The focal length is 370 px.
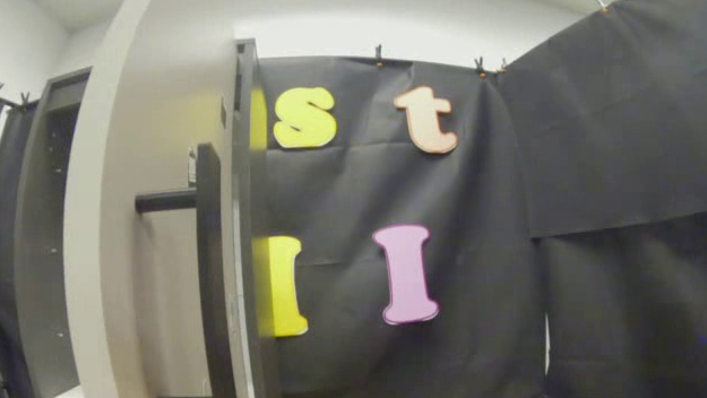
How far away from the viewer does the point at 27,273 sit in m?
0.404

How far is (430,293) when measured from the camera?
0.992 metres

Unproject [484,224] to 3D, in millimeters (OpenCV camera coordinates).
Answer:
(397, 73, 1055)

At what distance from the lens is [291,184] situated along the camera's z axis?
1075mm

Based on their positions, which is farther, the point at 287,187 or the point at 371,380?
the point at 287,187

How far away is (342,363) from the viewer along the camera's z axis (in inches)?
36.50

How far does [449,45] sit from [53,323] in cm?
152.5

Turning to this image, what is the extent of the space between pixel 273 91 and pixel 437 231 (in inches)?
28.61

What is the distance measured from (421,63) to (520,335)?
3.581 feet

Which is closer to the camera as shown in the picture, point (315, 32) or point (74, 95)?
point (74, 95)

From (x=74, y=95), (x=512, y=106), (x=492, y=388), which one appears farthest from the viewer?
(x=512, y=106)

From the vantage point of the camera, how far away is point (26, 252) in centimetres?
40.9

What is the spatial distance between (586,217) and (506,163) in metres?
0.338

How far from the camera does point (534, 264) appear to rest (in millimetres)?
1012

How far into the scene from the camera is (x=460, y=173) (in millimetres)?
1086

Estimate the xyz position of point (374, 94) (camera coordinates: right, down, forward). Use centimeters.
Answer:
(7.4, -40.9, 119.8)

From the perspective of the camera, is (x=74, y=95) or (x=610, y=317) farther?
(x=610, y=317)

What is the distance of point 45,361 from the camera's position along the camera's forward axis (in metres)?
0.378

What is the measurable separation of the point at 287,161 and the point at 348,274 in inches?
16.77

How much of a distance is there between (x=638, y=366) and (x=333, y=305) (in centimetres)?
87.1

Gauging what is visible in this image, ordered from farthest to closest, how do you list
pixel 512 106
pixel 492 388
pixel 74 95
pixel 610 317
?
pixel 512 106, pixel 492 388, pixel 610 317, pixel 74 95

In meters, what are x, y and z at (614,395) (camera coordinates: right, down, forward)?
(0.719, 0.525, 0.648)

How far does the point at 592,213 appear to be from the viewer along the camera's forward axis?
2.737 ft
